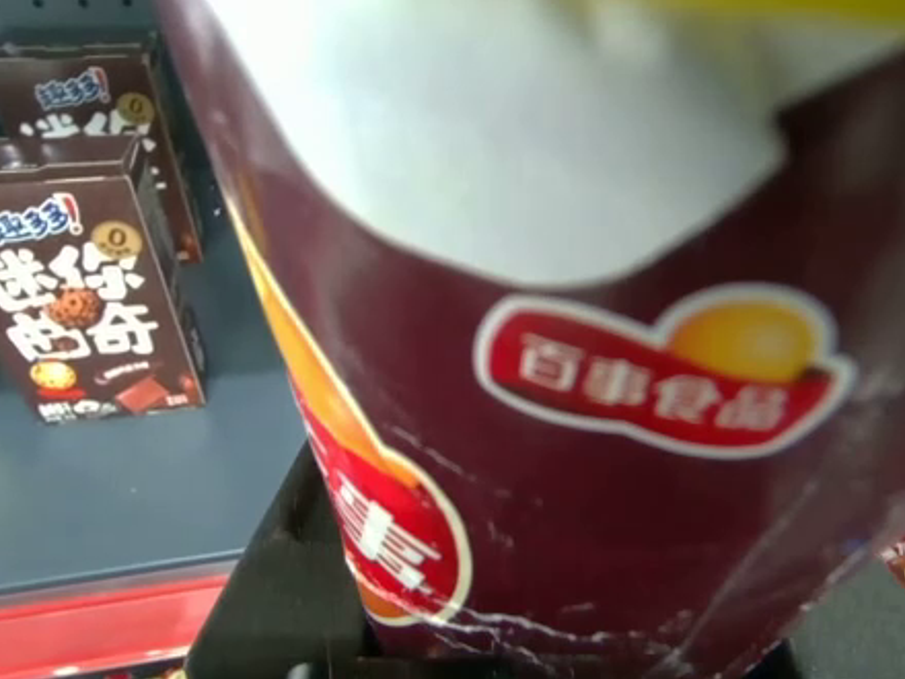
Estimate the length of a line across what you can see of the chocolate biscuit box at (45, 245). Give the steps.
Actual span ≈ 14.6 cm
Endpoints: (16, 142), (95, 417)
Apparent span = √((95 − 16)² + (417 − 142)²) = 286 px
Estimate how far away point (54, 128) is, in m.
0.40
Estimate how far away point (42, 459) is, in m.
0.36
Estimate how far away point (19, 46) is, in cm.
37.9
